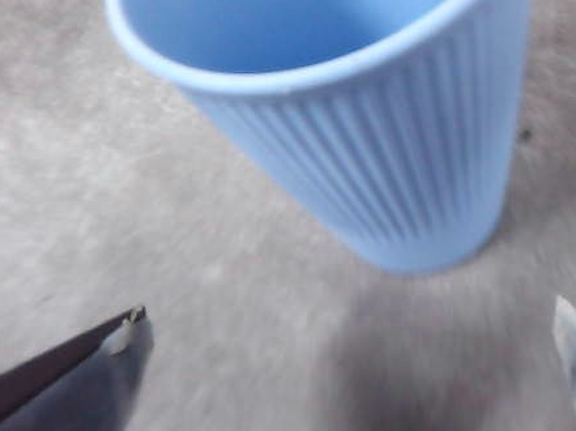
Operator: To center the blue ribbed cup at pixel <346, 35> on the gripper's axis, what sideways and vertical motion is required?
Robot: Left by 0.1 in, then up by 2.3 in.
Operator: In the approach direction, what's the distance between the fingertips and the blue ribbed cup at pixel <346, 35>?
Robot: 2.5 in.
